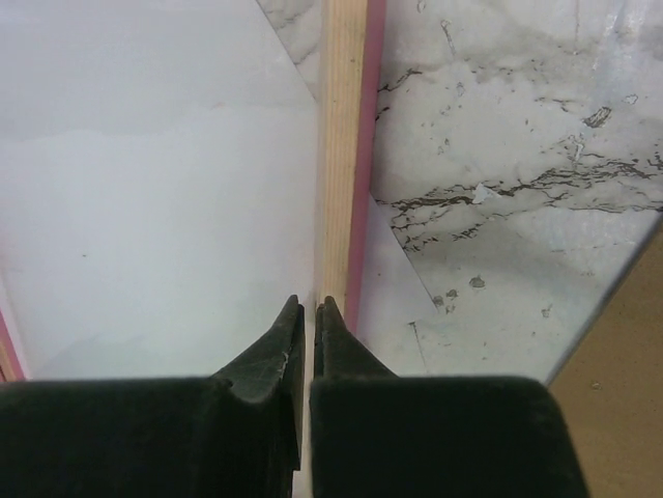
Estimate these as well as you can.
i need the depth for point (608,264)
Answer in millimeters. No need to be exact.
147

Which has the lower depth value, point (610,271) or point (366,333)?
point (610,271)

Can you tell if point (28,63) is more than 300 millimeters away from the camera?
no

